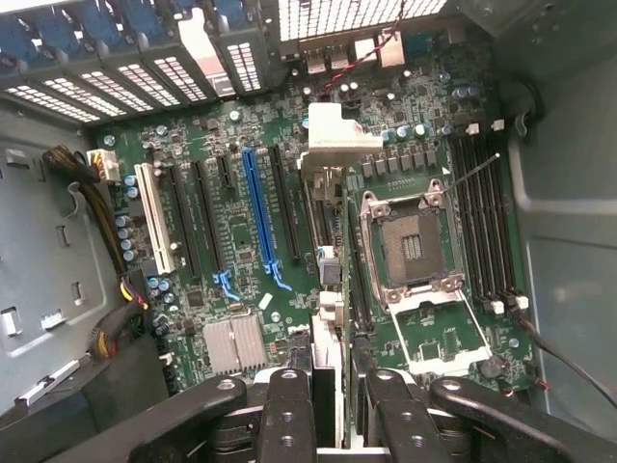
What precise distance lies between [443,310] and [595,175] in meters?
0.147

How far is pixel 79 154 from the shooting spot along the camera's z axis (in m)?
0.284

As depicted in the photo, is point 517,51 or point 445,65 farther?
point 445,65

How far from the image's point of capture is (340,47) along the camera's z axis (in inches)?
11.07

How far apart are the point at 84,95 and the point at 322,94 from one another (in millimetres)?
160

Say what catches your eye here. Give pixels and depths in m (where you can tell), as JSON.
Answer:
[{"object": "gpu", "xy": [328, 240]}, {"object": "bare cpu socket", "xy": [413, 246], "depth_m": 0.311}]

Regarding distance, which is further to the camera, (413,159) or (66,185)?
(413,159)

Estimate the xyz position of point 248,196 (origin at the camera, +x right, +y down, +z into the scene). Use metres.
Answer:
(-0.047, -0.032, 0.304)

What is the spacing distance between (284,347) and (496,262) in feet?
0.619

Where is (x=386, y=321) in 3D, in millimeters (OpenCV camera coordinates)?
(66, 71, 317)

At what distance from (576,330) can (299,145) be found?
24.6 centimetres

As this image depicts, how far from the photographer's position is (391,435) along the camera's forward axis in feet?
0.255

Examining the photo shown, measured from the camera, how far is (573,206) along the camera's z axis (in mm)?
254

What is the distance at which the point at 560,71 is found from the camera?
243mm

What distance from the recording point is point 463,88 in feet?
0.984

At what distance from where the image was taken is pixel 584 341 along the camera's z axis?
10.39 inches

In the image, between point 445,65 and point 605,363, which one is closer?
point 605,363

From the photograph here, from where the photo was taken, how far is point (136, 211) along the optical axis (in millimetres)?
297
